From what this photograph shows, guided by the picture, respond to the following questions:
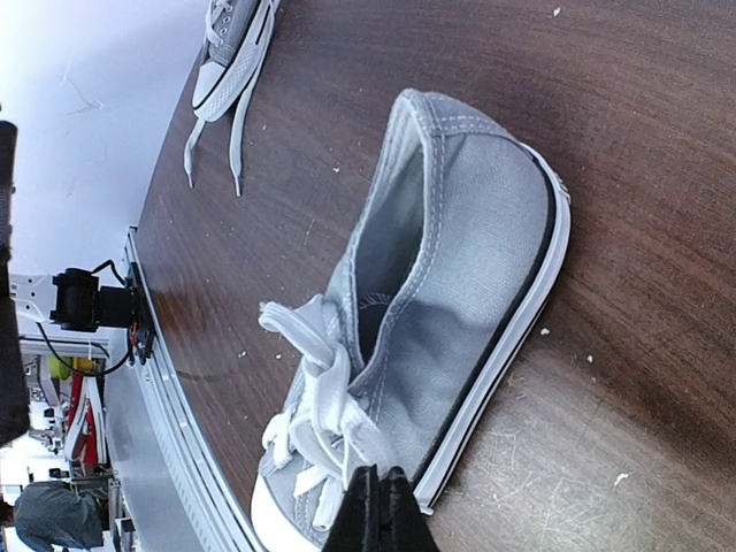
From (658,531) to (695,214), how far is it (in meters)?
0.119

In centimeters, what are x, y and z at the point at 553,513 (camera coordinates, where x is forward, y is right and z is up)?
(12.7, 7.3, -9.8)

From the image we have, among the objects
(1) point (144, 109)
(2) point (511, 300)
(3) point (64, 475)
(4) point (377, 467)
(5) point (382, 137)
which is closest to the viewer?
(4) point (377, 467)

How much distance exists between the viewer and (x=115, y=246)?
65.8 cm

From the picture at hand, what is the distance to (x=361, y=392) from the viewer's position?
0.431 feet

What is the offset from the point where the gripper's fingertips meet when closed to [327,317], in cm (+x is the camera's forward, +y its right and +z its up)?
(3.8, -1.7, 4.0)

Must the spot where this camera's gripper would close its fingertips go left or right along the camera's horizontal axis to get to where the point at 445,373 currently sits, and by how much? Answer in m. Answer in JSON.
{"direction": "right", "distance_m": 0.024}

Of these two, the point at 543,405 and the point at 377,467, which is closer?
the point at 377,467

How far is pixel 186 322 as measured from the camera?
1.278ft

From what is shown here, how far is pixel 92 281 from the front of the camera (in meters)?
0.446

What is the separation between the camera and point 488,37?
0.173m

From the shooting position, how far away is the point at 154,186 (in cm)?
56.5

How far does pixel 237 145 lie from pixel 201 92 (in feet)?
0.251

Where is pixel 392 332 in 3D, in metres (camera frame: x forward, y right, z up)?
(0.138, 0.007, -0.021)

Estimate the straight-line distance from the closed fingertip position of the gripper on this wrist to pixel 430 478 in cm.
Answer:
6.7

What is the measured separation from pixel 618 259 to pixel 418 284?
7.7cm

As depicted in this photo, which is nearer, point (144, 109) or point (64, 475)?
point (144, 109)

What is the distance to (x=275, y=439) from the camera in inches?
6.43

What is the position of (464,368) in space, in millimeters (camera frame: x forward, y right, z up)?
(134, 32, -34)

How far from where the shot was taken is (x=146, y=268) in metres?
0.537

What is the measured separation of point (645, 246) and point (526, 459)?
9.6 centimetres

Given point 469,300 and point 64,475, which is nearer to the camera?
point 469,300

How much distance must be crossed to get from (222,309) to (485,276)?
26.8 centimetres

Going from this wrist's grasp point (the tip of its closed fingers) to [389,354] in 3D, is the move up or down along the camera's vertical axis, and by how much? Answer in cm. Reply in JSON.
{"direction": "up", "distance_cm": 2.5}

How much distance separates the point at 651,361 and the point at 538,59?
0.140m

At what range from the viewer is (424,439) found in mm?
142

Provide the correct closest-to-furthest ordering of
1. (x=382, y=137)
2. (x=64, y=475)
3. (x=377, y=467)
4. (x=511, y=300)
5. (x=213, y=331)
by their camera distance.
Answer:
(x=377, y=467) → (x=511, y=300) → (x=382, y=137) → (x=213, y=331) → (x=64, y=475)
